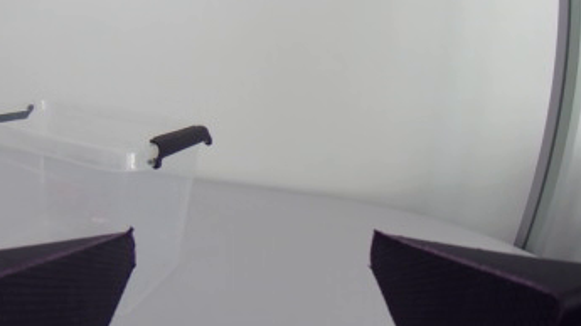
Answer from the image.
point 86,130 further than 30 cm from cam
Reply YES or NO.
YES

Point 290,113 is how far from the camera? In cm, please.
78.4

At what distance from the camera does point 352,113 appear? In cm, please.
79.2

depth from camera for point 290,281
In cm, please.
46.2

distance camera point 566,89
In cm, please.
56.8

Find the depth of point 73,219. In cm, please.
30.0

